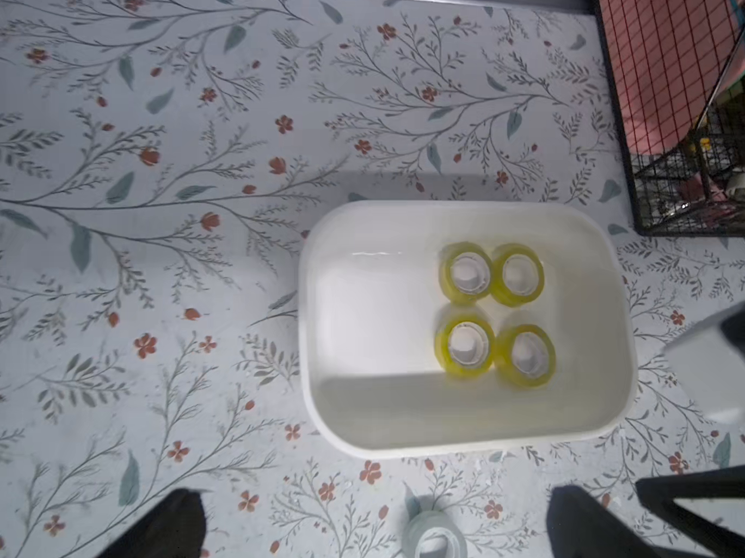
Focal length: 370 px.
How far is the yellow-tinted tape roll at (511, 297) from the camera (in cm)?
31.0
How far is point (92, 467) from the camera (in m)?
0.264
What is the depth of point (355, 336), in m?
0.307
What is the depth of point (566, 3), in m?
0.434
